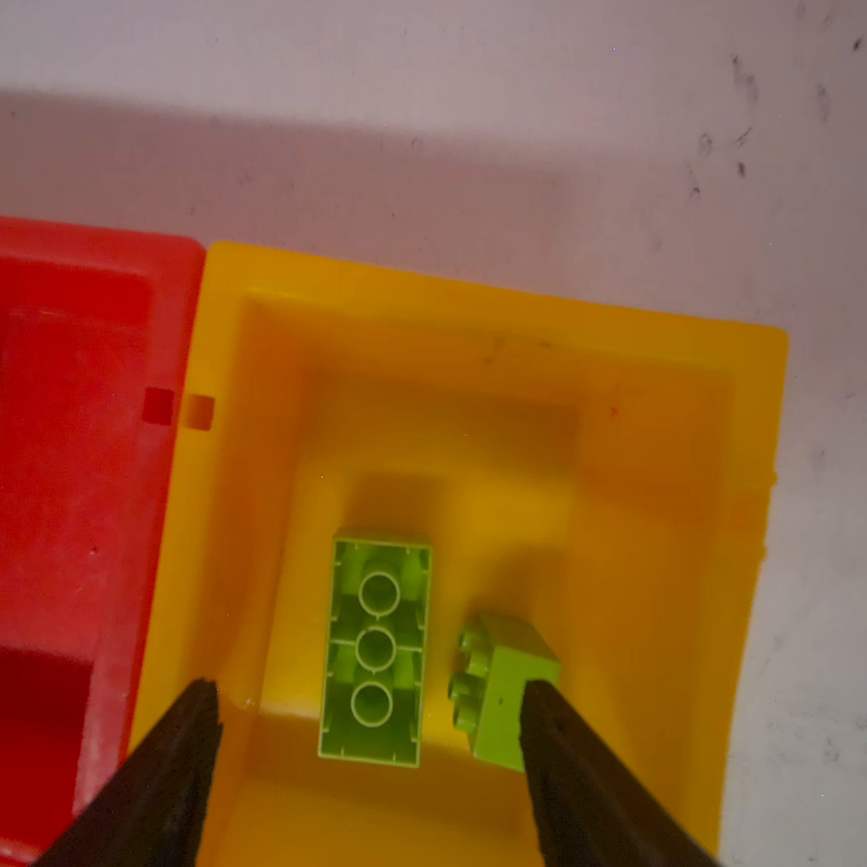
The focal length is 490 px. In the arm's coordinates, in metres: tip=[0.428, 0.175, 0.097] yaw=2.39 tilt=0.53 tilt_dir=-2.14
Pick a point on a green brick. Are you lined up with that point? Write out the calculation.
Green brick: at (382, 567)
Going straight down, the gripper lands at: (377, 615)
Gap right in the image ≈ 0.002 m
Gap up in the image ≈ 0.014 m
Image right, in the arm's axes = (cos(yaw), sin(yaw)) = (cos(2.39), sin(2.39)) = (-0.731, 0.683)
Image up, in the arm's axes = (-sin(yaw), cos(yaw)) = (-0.683, -0.731)
Move = gap right * image right + gap up * image up = 0.002 * (-0.731, 0.683) + 0.014 * (-0.683, -0.731) = (-0.011, -0.009) m
Target = tip + move = (0.428, 0.175) + (-0.011, -0.009) = (0.417, 0.166) m
Length of the move = sqrt((-0.011)^2 + (-0.009)^2) = 0.014 m
Lined up (within 0.02 m)? 0.014 < 0.02, so yes
